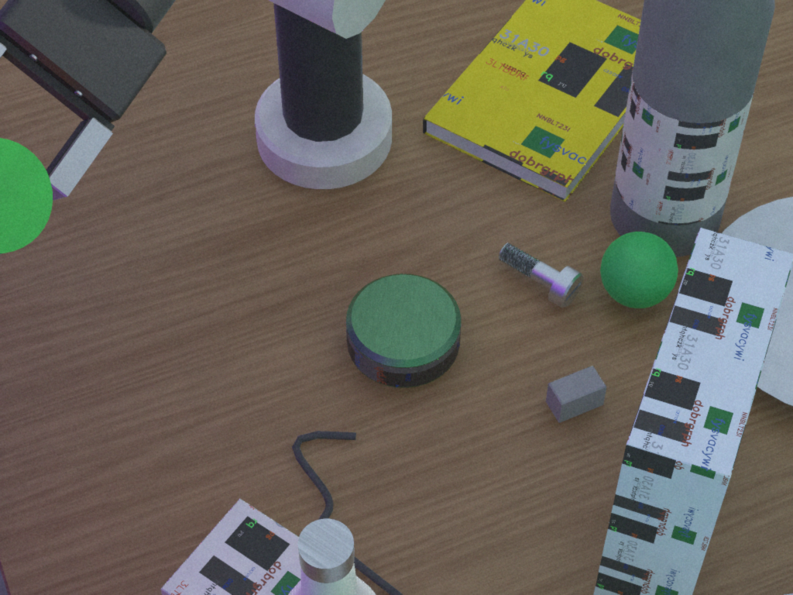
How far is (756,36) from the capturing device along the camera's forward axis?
1103mm

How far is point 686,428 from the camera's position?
945 millimetres

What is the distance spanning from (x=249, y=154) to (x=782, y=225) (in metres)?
0.431

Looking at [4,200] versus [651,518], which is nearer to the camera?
[4,200]

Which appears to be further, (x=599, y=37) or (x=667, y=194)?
(x=599, y=37)

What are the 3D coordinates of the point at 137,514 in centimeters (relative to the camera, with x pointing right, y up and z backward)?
(-18.1, -15.2, -114.9)

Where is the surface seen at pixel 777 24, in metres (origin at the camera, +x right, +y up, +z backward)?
(0.334, 0.239, -1.436)

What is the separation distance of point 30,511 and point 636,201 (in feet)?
1.650

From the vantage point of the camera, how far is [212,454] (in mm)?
1178

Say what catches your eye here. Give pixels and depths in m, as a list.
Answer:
- block (575, 393): 1.177 m
- can (403, 330): 1.200 m

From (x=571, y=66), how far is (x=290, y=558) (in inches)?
20.19

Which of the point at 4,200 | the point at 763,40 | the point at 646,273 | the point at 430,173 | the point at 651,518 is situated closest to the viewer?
the point at 4,200

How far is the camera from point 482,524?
1.144m

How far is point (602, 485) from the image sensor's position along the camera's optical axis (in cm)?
116.3

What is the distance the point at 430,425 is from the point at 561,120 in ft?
0.993

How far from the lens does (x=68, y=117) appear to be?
1.371 meters

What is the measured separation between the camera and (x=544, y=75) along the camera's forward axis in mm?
1373

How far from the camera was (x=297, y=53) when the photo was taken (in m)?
1.234
